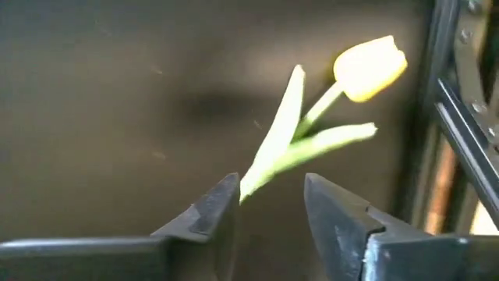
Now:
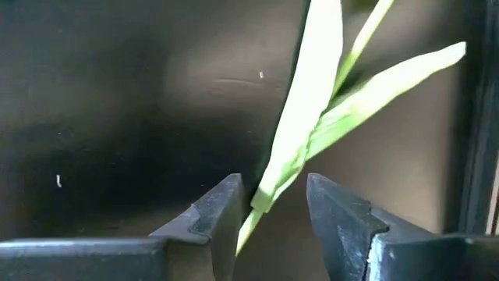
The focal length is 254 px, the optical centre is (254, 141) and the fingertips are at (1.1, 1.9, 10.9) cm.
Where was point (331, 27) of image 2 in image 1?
[295, 102]
